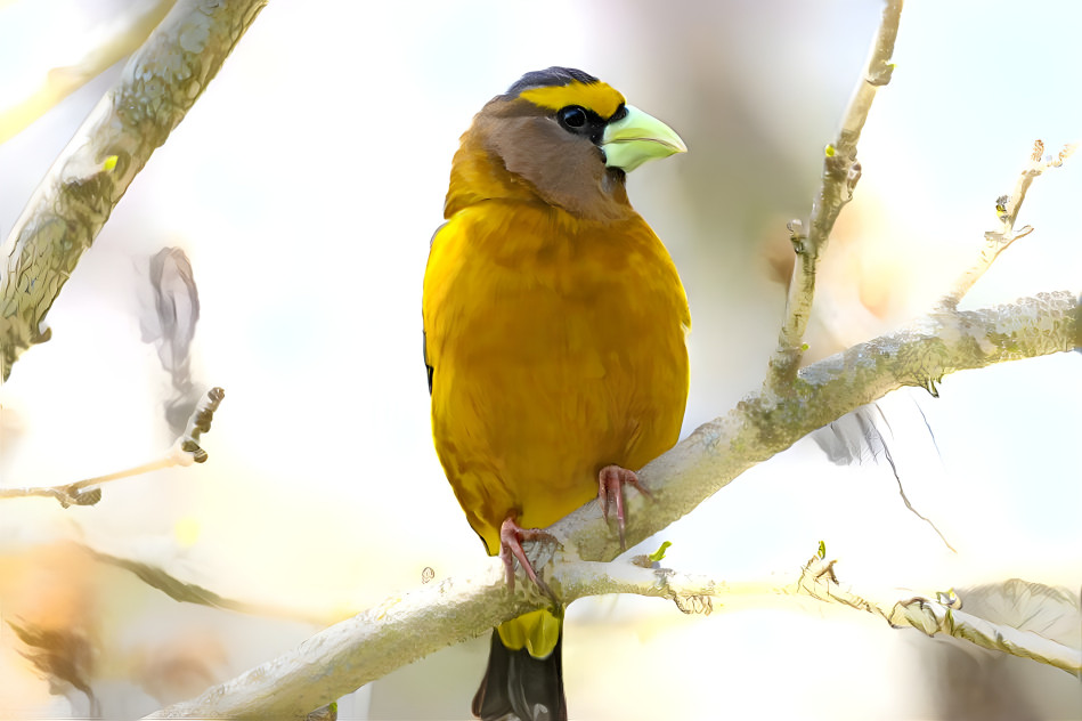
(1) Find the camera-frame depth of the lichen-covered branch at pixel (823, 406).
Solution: 0.296m
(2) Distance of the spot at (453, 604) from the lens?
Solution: 0.314m
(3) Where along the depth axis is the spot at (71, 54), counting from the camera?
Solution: 0.352m
